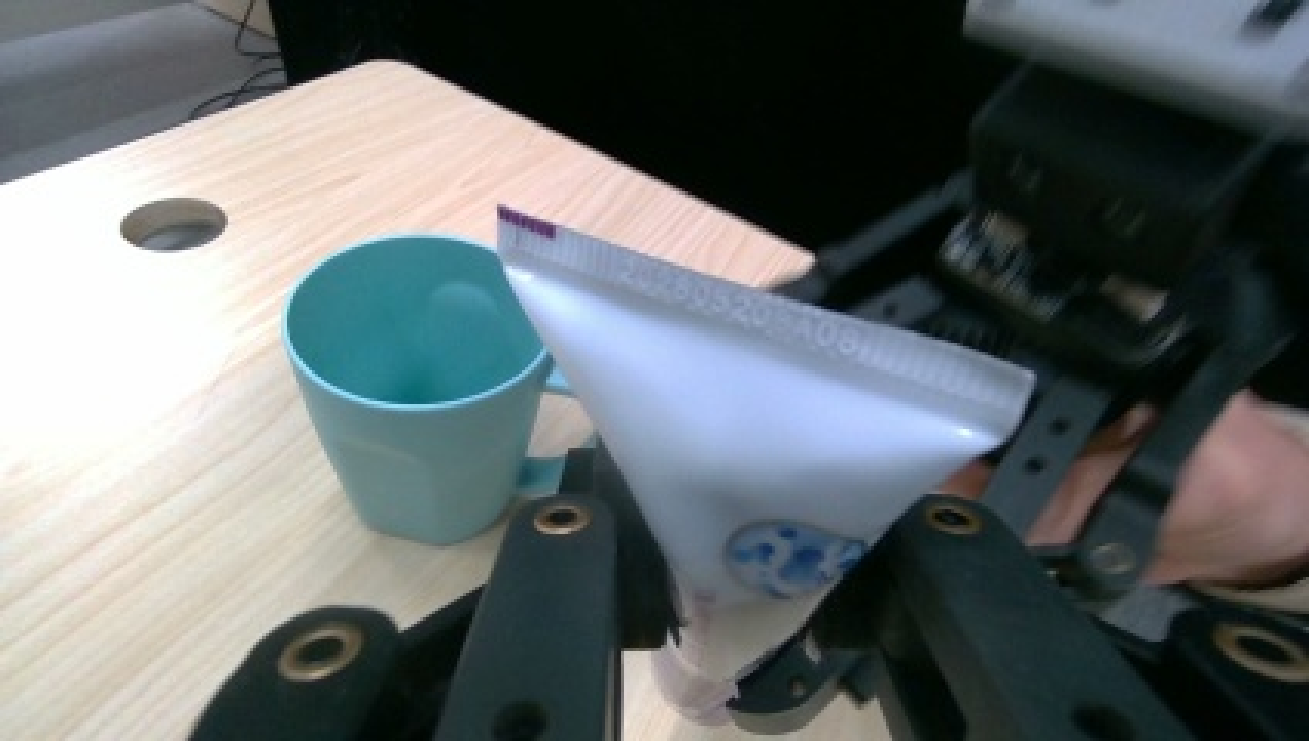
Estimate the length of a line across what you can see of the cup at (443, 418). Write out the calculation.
True size ≈ 11.7 cm
Endpoints: (357, 246), (494, 520)
Size in pixels = √((494 − 357)² + (520 − 246)²) = 306 px
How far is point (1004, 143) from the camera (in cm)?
12.9
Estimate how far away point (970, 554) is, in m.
0.066
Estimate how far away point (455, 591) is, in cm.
26.1
